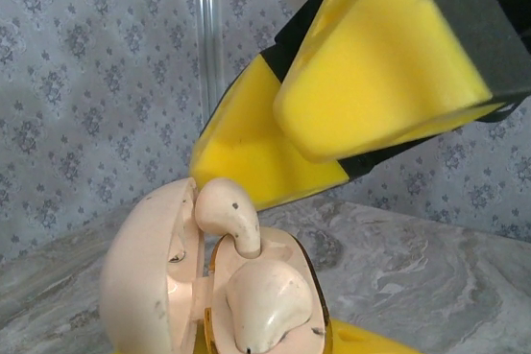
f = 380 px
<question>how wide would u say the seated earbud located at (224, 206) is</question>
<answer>approximately 1.1 centimetres</answer>
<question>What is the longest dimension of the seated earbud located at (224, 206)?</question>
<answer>approximately 1.7 centimetres</answer>
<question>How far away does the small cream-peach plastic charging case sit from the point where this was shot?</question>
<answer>approximately 6.7 centimetres</answer>
